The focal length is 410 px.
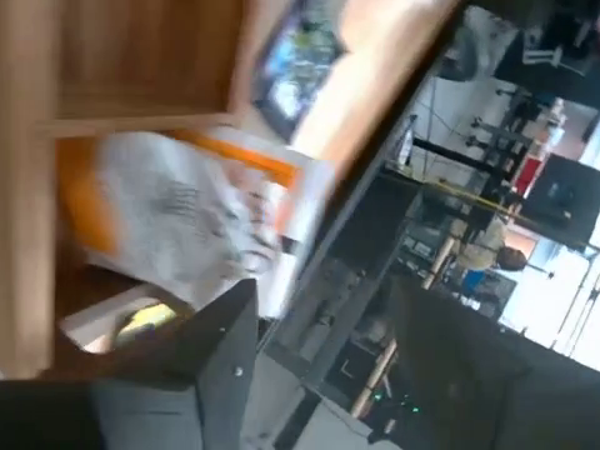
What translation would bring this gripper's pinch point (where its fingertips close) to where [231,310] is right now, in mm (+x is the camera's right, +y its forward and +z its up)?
(-22, -27, 2)

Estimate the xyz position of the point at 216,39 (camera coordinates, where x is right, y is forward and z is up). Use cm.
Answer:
(-2.8, 13.4, 6.2)

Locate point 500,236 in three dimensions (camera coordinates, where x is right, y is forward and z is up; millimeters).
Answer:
(1320, 2684, -79)

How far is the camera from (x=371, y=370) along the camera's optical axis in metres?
2.33

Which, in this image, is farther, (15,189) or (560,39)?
(560,39)

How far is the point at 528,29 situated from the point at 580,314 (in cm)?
325.7

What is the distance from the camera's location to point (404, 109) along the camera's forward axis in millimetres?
420

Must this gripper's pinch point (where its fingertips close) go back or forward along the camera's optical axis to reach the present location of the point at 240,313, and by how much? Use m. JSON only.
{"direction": "back", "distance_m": 0.028}

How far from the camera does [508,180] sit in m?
2.73

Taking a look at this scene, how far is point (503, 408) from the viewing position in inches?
2.44

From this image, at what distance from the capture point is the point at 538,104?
155.02 inches

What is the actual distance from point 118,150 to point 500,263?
3.32 metres

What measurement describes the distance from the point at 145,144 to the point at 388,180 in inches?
85.62

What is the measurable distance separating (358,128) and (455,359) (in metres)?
0.33

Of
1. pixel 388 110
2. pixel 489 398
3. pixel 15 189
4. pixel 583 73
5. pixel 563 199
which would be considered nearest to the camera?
pixel 489 398

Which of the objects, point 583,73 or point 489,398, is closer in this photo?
point 489,398

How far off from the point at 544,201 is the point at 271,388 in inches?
84.85

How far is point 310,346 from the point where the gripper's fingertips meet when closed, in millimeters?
2656

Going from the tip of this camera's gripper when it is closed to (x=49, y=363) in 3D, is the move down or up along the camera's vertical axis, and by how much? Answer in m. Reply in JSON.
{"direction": "down", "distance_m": 0.022}

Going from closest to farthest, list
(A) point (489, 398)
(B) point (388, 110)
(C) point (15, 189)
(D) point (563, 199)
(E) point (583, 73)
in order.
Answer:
(A) point (489, 398)
(C) point (15, 189)
(B) point (388, 110)
(D) point (563, 199)
(E) point (583, 73)

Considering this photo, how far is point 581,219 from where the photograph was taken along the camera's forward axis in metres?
2.35

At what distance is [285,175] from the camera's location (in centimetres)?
13.7

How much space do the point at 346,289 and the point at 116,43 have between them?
2.63 meters

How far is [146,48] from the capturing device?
14.3 centimetres

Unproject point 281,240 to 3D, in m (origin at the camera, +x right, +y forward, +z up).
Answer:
(-0.007, 0.147, -0.006)

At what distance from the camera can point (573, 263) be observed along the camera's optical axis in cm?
301.8
